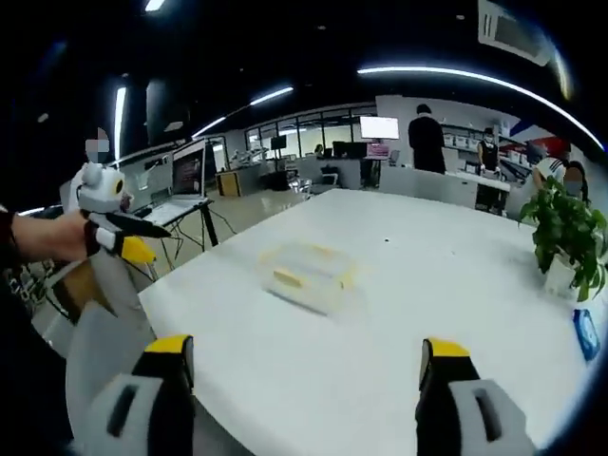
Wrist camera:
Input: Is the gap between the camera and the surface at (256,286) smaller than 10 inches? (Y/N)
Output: N
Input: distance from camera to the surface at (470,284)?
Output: approx. 13.3 inches
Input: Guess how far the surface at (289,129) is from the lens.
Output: approx. 216.7 inches
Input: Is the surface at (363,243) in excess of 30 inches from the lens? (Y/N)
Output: N
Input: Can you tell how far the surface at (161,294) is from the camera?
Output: approx. 16.8 inches
